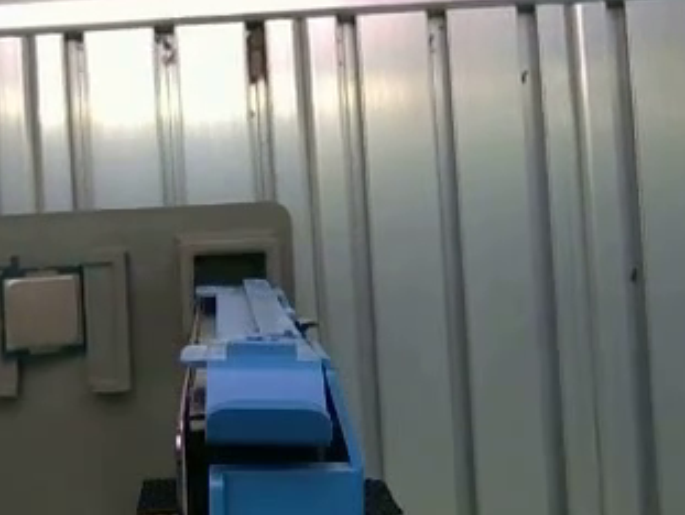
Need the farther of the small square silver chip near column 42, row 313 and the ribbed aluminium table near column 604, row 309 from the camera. The ribbed aluminium table
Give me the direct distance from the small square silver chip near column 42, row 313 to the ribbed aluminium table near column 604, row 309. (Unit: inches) About 9.6 in
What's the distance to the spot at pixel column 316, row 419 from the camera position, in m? About 0.122 m
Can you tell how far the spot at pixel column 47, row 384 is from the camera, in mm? About 364 mm
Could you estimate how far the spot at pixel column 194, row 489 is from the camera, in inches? About 5.2 in
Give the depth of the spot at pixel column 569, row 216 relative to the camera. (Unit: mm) About 406 mm
